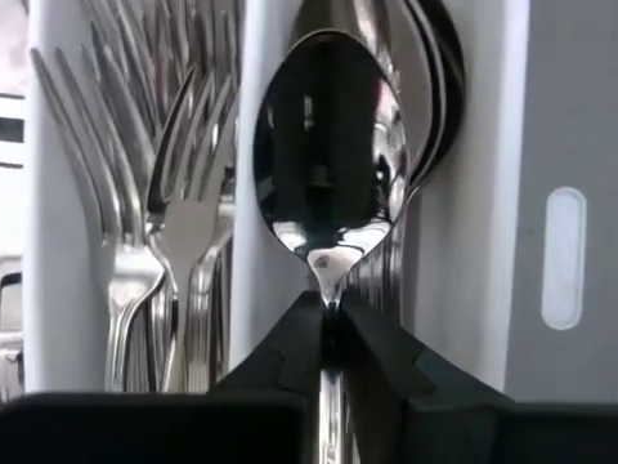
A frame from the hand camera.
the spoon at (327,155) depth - 4 inches.
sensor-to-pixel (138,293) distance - 5 inches.
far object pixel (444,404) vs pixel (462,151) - Pixel (462,151).
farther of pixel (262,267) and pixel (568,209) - Pixel (568,209).
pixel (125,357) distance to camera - 5 inches.
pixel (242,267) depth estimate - 4 inches.
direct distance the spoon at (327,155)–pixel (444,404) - 2 inches.
